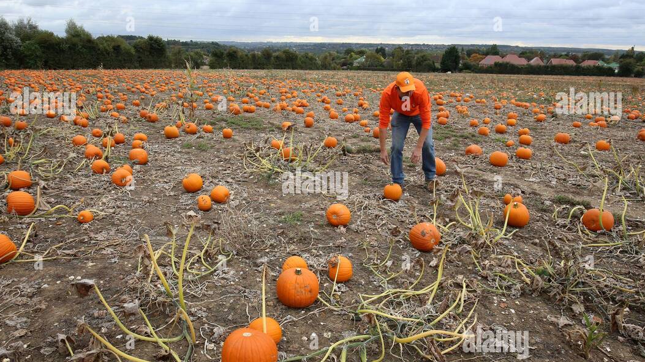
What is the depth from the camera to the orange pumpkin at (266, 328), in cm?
306.8
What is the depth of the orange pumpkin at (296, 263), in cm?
384.6
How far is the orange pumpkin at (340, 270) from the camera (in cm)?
399.6
